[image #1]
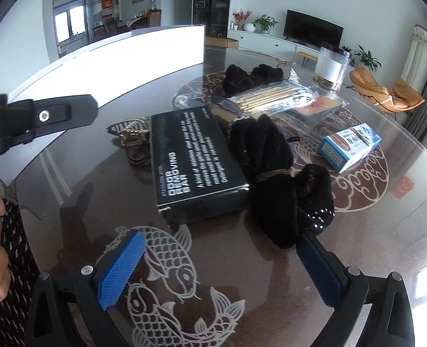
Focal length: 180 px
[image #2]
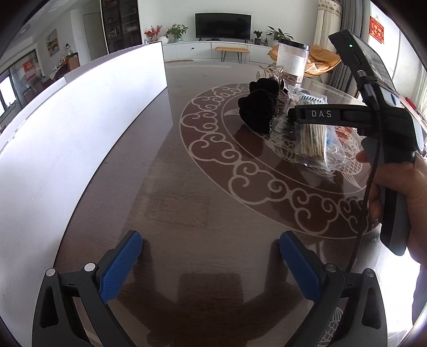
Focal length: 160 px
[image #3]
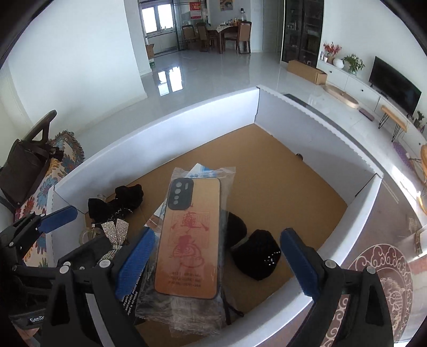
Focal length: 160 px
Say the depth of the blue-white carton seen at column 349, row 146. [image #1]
0.167 m
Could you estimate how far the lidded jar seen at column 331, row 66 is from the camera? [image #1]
0.321 m
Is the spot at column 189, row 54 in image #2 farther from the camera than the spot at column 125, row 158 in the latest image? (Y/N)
Y
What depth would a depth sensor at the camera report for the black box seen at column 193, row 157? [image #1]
0.125 m
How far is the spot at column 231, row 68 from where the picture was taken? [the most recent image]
2.190 m
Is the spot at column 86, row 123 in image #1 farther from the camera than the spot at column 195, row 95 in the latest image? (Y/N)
N
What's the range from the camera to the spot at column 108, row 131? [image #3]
1.360 m
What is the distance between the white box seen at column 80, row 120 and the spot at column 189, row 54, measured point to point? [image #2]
2.824 m
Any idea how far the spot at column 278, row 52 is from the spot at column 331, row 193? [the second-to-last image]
0.405 m
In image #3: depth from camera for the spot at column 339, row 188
0.249 m
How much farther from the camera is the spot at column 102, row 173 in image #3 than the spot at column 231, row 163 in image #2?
0.107 m
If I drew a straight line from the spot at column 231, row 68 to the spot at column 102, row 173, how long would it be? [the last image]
2.705 m
